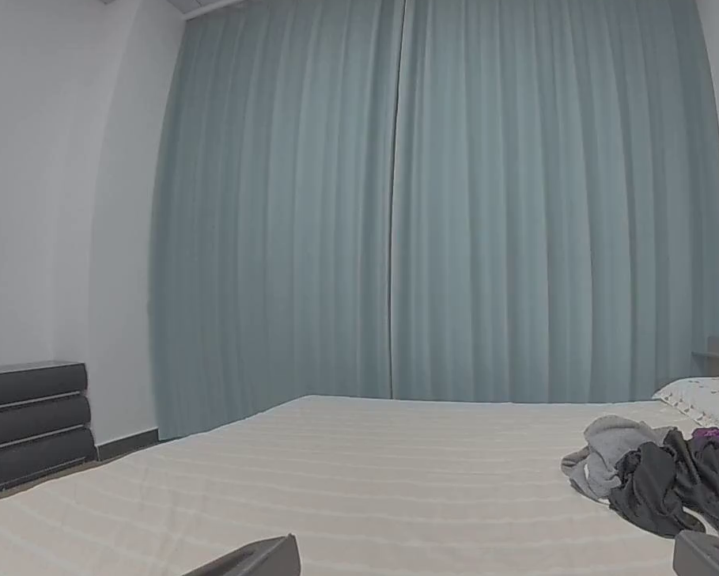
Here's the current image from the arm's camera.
[INFO] the spot at pixel (274, 439) or the spot at pixel (150, 265) farther away: The spot at pixel (150, 265)
[INFO] closest between the spot at pixel (230, 101) and the spot at pixel (607, 358): The spot at pixel (607, 358)
[INFO] the spot at pixel (716, 370) depth (from camera): 1.36 m
[INFO] range the spot at pixel (150, 265) to the spot at pixel (267, 148): 1.07 m
[INFO] the spot at pixel (249, 293) observed depth: 2.36 m
[INFO] point-to-point distance the spot at pixel (274, 439)–the spot at pixel (716, 370): 1.86 m
[INFO] the spot at pixel (267, 148) distance from viewpoint: 2.40 m
